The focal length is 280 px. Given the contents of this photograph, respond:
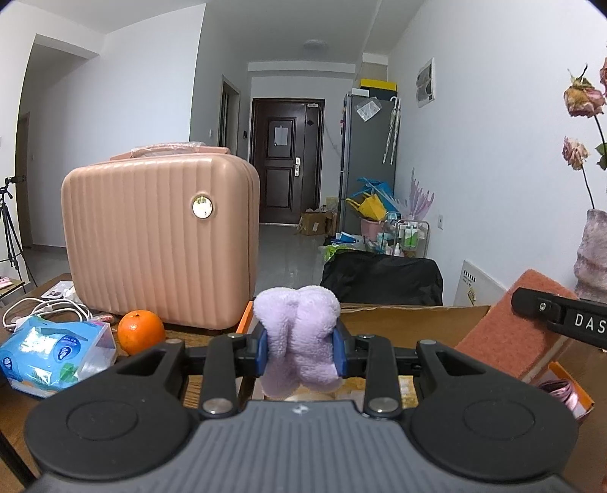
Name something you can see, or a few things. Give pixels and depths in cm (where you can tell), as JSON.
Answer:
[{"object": "open cardboard box", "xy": [406, 322], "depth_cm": 33.3}, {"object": "pink suitcase", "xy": [159, 243], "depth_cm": 32.4}, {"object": "lilac plush toy", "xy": [298, 338], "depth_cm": 13.0}, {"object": "tabletop", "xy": [190, 334], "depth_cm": 36.3}, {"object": "rust-coloured sponge", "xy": [508, 334], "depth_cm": 15.8}, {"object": "blue tissue pack", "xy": [53, 355]}]

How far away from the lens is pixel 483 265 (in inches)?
44.75

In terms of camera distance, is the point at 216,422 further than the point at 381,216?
No

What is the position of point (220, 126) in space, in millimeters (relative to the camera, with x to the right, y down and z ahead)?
(-1009, -1579, 3188)

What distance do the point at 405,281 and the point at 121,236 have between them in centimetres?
102.6

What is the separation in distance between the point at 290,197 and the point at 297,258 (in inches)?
66.31

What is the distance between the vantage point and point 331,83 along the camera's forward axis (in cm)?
390.1

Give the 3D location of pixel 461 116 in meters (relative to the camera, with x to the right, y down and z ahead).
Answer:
(0.912, -0.780, 1.296)

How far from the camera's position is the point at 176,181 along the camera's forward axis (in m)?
0.302

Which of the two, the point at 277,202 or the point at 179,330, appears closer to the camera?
the point at 179,330

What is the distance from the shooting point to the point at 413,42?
188.5 centimetres

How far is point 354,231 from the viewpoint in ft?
9.638

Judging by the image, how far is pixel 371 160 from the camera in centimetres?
272.8

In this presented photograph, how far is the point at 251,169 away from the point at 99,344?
299mm

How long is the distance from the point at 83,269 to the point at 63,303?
0.327 feet

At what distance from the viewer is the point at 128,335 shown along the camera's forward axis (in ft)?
0.920

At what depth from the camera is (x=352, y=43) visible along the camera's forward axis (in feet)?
9.229
